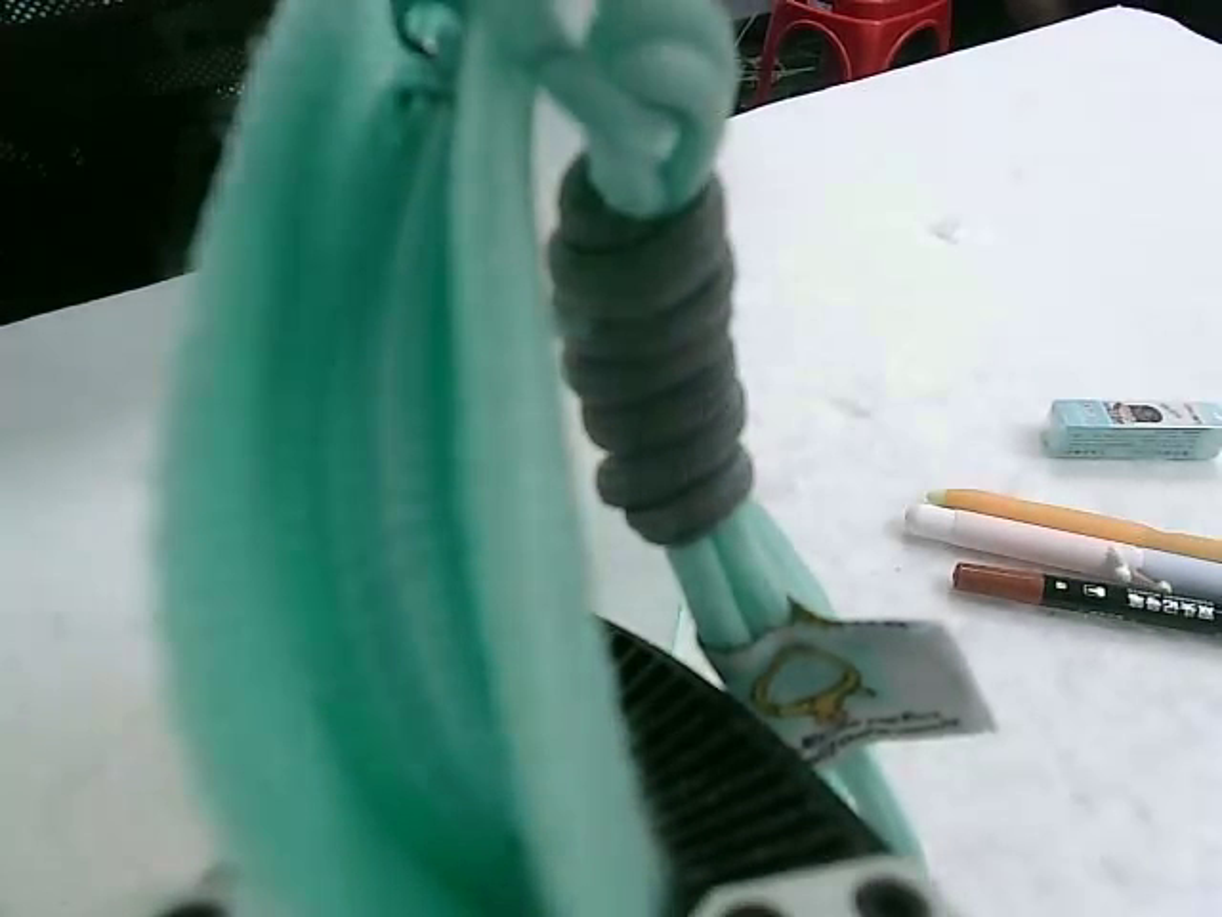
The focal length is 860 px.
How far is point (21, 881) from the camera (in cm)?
24.0
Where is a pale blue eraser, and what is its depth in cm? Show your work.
Position in the image: (1133, 428)
Opposite edges: (1132, 402), (1132, 459)
Size in pixels = 459 - 402 = 57 px
Actual size ≈ 2.0 cm
Distance from the camera = focal length * actual size / size in pixels = 860 * 2.0 / 57 = 30.2 cm
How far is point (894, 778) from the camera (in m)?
0.237
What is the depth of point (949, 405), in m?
0.340
